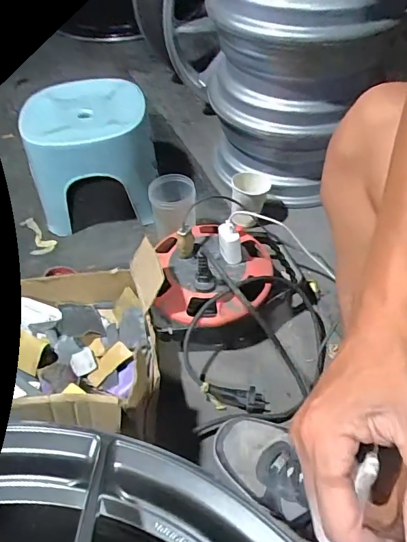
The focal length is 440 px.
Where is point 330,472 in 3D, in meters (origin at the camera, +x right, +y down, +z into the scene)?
(0.065, 0.102, 0.222)

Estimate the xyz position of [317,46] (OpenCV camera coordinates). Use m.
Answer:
(0.174, -0.343, 0.666)

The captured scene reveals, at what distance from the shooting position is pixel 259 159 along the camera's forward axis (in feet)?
2.906

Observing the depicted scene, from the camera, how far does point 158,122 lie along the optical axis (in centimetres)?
115.8

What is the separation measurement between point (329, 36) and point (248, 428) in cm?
57.4

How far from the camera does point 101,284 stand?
0.715 metres

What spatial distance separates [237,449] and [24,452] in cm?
25.6

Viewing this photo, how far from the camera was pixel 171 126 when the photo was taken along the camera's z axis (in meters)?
1.141

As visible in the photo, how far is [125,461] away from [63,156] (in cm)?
54.7

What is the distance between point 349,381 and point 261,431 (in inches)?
13.77

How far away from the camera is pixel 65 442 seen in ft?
1.221

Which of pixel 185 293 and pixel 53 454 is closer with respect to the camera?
pixel 53 454

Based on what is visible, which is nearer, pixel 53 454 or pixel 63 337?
pixel 53 454

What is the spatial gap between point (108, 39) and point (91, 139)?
3.054ft

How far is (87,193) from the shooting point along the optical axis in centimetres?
84.2

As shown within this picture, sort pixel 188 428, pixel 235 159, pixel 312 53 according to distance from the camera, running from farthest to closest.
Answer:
pixel 235 159, pixel 312 53, pixel 188 428

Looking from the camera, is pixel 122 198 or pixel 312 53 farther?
pixel 122 198

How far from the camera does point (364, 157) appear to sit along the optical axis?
0.364m

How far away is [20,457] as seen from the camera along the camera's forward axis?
1.198 ft

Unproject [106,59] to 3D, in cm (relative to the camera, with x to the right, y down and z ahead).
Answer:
(-33.3, -72.6, 149.1)

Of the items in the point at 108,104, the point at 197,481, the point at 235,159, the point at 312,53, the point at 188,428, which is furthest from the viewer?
the point at 235,159

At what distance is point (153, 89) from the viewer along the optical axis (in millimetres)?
1276

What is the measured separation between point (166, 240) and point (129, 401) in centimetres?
33.7
